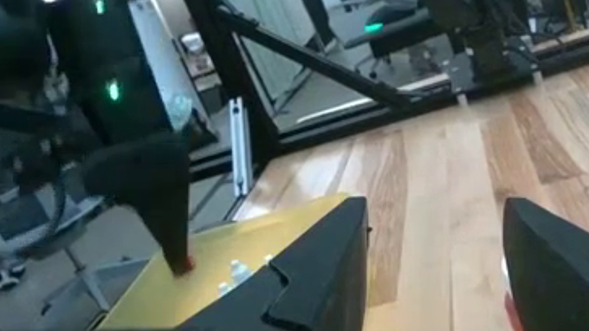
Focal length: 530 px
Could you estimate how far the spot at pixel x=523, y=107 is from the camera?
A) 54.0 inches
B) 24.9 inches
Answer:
B)
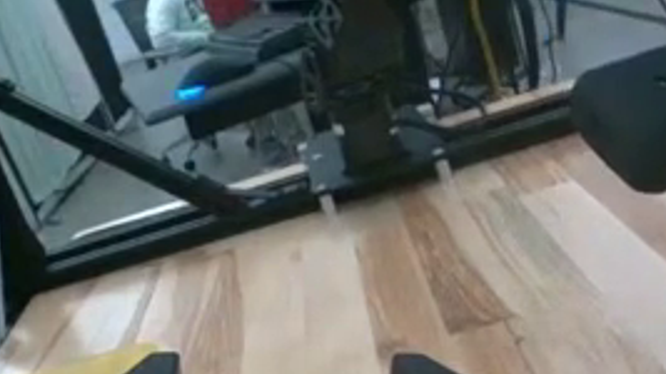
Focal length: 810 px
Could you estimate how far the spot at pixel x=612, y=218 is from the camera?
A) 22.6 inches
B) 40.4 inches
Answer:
A)
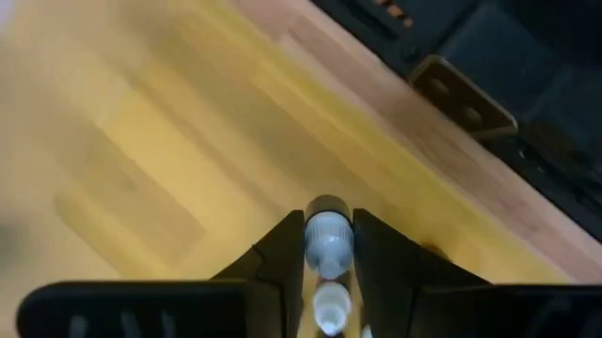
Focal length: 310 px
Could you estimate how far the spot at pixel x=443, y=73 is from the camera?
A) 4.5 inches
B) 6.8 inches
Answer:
A)
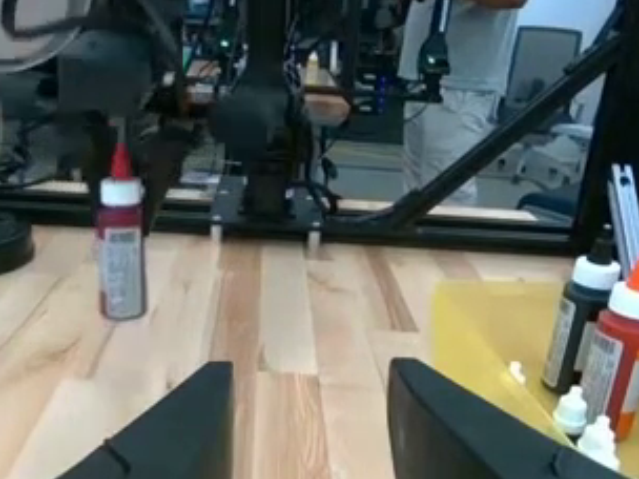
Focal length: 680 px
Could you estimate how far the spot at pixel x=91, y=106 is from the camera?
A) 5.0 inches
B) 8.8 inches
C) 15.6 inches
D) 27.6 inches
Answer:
C)
